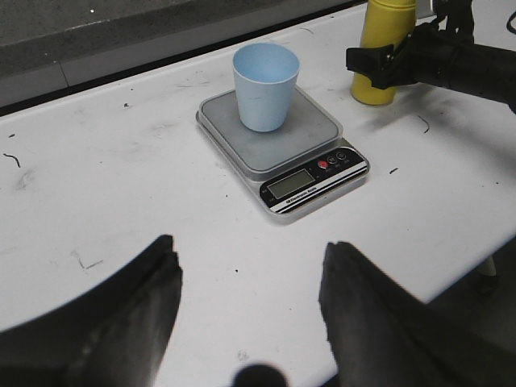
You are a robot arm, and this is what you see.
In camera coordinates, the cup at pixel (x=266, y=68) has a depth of 46.7 centimetres.
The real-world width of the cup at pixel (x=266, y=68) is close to 6.3 centimetres.
